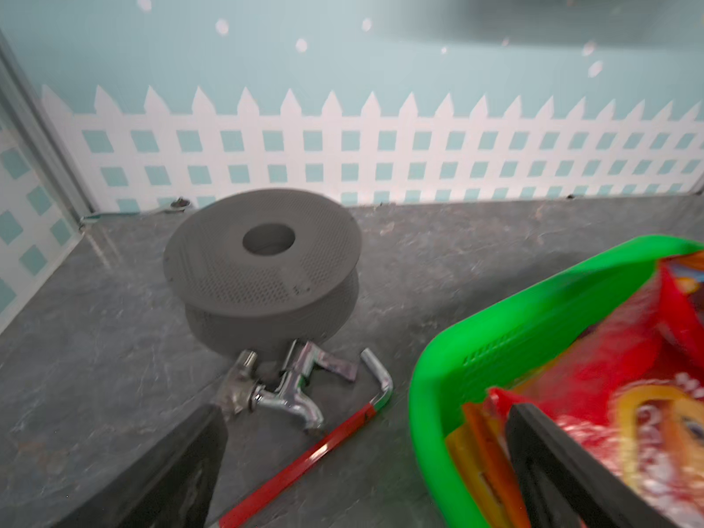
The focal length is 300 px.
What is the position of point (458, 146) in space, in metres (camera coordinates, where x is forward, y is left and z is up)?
(0.507, -0.186, 0.192)

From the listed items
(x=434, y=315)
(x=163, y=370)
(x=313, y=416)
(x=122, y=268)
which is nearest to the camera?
(x=313, y=416)

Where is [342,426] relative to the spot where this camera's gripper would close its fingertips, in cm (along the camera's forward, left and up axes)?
(14.3, 1.0, -7.3)

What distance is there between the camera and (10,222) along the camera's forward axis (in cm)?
38.6

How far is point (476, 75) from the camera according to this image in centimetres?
44.1

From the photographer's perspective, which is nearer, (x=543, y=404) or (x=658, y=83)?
(x=543, y=404)

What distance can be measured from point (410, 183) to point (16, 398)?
0.539 m

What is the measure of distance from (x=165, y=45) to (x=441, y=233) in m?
0.438

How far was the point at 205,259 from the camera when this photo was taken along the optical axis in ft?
0.946

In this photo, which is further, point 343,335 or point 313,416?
point 343,335

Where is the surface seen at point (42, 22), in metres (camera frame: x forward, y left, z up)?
(0.346, 0.361, 0.264)

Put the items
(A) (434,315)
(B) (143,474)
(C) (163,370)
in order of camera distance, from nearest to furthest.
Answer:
1. (B) (143,474)
2. (C) (163,370)
3. (A) (434,315)

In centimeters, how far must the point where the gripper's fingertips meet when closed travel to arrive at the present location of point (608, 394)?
12.2

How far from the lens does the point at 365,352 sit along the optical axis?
0.949 ft

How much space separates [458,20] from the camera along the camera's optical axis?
394mm

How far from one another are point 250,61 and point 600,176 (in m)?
0.681

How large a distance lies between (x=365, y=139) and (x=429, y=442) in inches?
16.81

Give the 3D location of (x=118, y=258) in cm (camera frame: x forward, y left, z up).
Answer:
(38.7, 30.0, 0.8)

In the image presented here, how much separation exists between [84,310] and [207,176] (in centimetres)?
24.4

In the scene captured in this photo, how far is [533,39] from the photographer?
420 mm

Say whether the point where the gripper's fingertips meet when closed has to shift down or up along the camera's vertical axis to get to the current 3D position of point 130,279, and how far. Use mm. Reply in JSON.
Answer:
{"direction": "up", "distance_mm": 31}

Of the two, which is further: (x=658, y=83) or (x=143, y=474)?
(x=658, y=83)

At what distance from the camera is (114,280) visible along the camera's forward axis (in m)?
0.361

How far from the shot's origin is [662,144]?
0.560 meters

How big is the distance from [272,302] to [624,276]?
33.3 centimetres

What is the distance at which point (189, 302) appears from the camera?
9.94 inches

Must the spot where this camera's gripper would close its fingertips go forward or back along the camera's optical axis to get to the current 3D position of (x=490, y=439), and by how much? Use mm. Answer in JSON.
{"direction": "forward", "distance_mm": 56}
